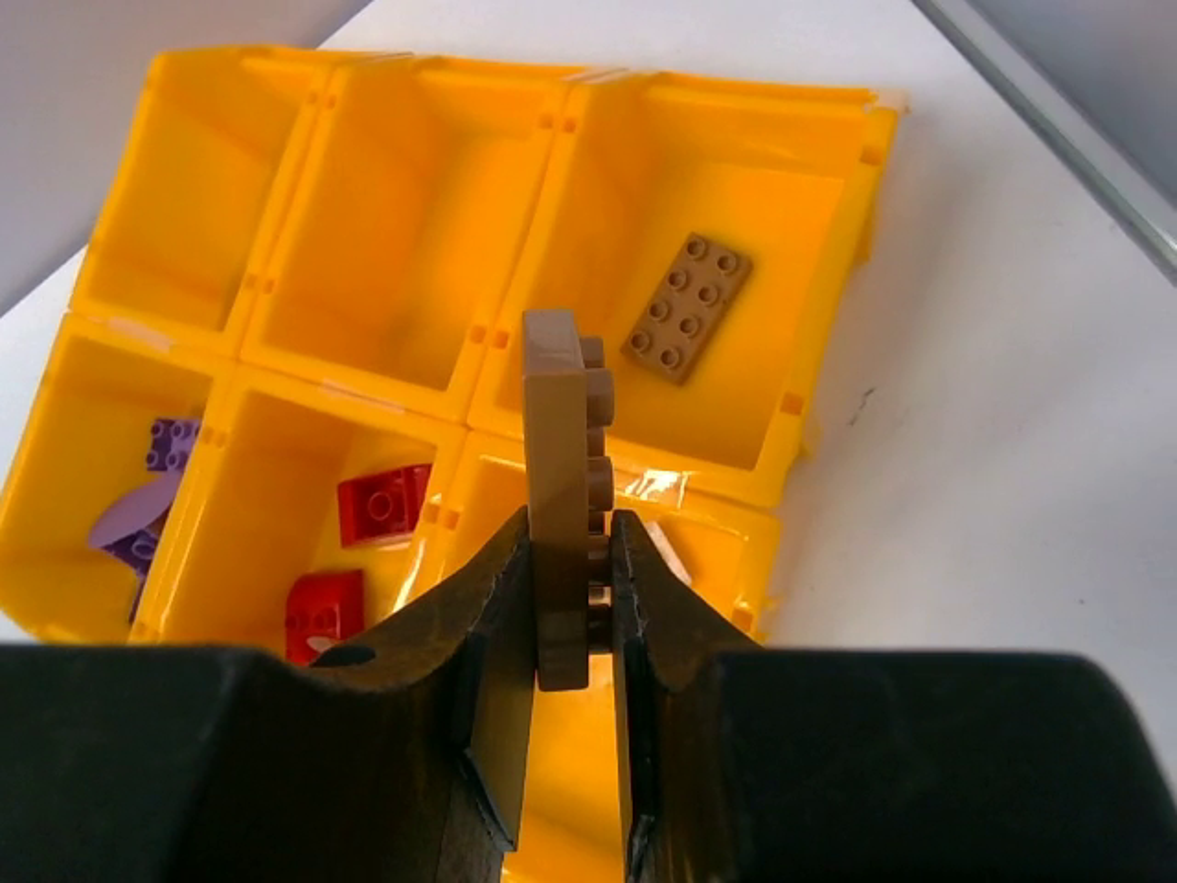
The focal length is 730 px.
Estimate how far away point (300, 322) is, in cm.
32.7
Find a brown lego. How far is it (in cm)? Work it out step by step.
Location: (705, 276)
Edges: (650, 366), (723, 247)
Size in the image = √((723 − 650)² + (366 − 247)²) = 140 px
True size ≈ 6.1 cm
Distance from the camera = focal length × true size / size in the image = 730 × 6.1 / 140 = 31.8 cm
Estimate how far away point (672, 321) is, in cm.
32.1
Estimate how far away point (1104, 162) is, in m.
0.290
